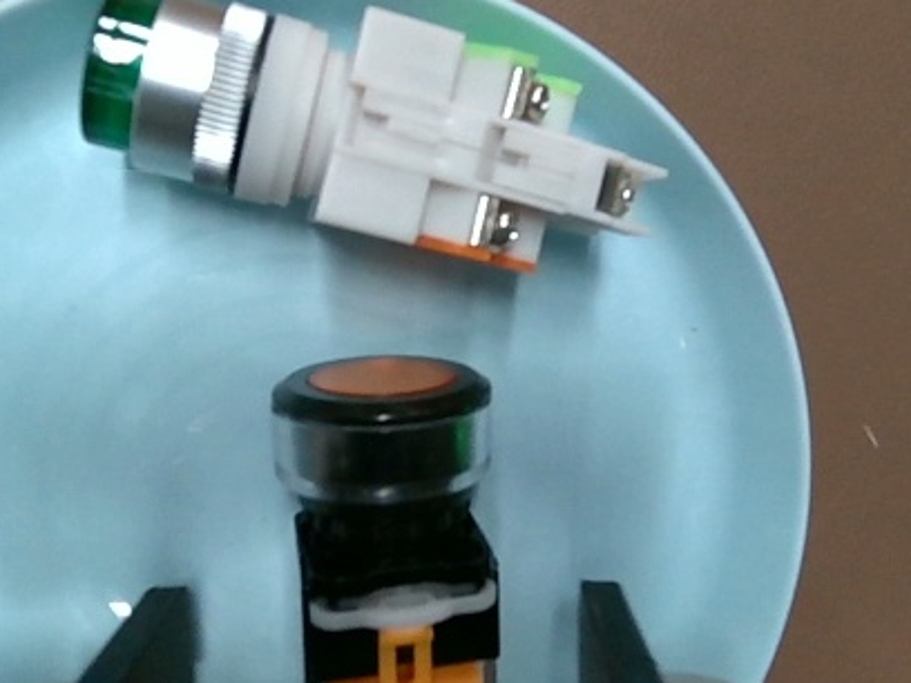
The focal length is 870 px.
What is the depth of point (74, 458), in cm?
14.8
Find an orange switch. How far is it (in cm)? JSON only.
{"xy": [385, 581], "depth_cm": 12.5}
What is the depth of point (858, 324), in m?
0.18
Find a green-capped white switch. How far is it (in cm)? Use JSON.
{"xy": [358, 130], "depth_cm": 11.9}
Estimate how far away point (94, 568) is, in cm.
15.0
